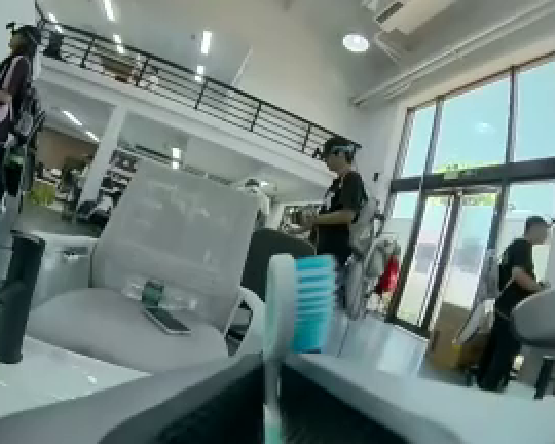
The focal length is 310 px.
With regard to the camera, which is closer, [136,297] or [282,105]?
[136,297]

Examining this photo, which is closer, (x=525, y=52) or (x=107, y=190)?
(x=525, y=52)

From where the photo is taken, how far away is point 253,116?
5984 mm

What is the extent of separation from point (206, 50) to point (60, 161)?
4.231 metres

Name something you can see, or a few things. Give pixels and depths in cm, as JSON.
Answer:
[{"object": "white office chair", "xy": [157, 262], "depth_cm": 90.7}]

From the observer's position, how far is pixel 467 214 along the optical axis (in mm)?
4277

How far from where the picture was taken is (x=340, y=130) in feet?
22.003

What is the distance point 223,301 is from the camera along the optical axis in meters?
0.929

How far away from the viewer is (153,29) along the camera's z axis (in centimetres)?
592.9

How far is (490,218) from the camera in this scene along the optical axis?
153.76 inches

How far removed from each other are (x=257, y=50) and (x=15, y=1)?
465.6 cm

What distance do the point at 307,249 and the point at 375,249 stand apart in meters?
3.960

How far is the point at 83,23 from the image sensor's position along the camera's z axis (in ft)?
19.492

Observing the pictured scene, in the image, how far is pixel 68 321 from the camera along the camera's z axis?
0.566 m

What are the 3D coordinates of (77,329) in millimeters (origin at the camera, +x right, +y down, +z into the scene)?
(-401, 225, 547)

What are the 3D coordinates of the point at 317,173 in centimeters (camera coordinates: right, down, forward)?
(84.1, -100.1, 637.6)

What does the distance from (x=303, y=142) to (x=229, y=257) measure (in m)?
5.740

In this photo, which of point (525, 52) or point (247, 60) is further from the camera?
point (247, 60)
